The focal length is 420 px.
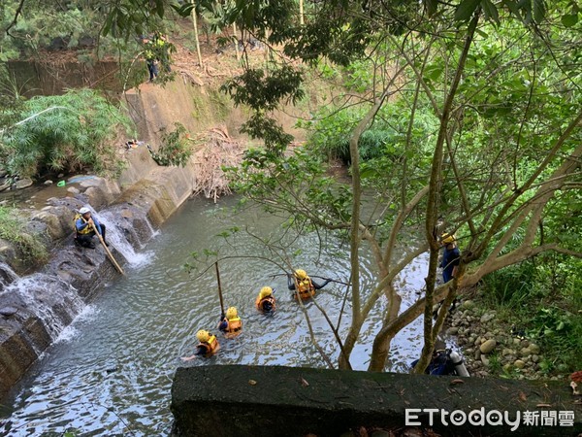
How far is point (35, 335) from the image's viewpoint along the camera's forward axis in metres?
6.84

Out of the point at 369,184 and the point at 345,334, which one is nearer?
the point at 369,184

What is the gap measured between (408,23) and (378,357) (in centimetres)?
291

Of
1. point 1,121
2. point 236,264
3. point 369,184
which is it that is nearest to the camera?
point 369,184

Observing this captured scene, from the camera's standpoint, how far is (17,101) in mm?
6855

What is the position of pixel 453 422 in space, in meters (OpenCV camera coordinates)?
(1.09, 1.37, 2.80)

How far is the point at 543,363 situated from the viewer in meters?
5.21

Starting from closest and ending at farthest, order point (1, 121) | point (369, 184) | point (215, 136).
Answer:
point (369, 184), point (1, 121), point (215, 136)

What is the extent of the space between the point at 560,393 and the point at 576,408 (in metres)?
0.13

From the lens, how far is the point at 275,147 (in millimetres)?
4586

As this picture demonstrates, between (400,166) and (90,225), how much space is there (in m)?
6.96

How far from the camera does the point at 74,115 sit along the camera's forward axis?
34.8 ft

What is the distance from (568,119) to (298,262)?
6.19 meters

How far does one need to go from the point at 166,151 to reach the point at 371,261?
196 inches

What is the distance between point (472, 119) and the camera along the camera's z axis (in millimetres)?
3971

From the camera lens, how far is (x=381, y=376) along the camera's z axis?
3.13 m

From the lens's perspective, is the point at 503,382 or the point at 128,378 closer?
the point at 503,382

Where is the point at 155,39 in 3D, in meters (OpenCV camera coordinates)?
(-1.54, -2.04, 4.77)

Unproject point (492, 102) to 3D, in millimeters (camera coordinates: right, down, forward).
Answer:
(1616, -931, 3359)

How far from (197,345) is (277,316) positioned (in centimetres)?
151

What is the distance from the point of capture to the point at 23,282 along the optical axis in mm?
7449

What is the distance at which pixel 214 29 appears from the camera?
4.05m
